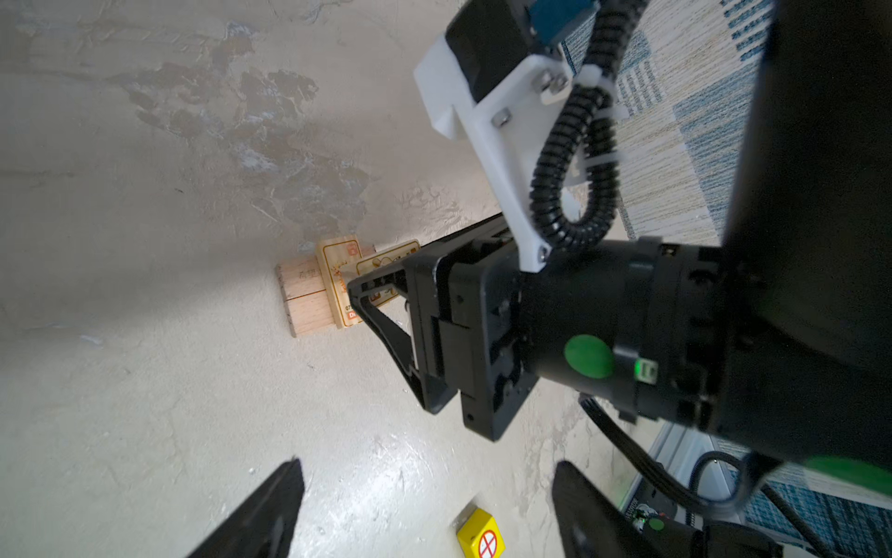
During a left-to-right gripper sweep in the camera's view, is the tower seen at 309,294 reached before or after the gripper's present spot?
before

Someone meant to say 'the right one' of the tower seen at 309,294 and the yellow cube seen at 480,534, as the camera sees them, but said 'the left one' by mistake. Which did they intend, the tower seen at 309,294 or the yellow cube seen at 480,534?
the yellow cube

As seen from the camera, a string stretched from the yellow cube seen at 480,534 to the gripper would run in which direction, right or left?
left

